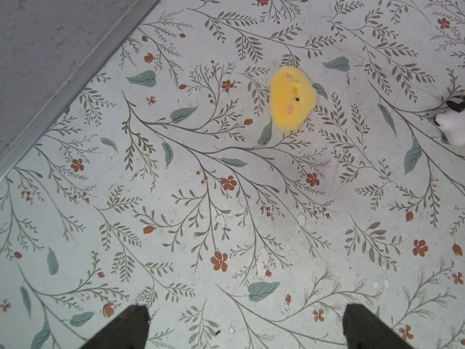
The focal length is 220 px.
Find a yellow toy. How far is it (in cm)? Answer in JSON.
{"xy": [293, 92], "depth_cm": 21.6}
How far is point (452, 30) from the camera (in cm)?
26.0
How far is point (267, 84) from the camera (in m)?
0.25
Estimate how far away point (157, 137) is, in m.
0.24
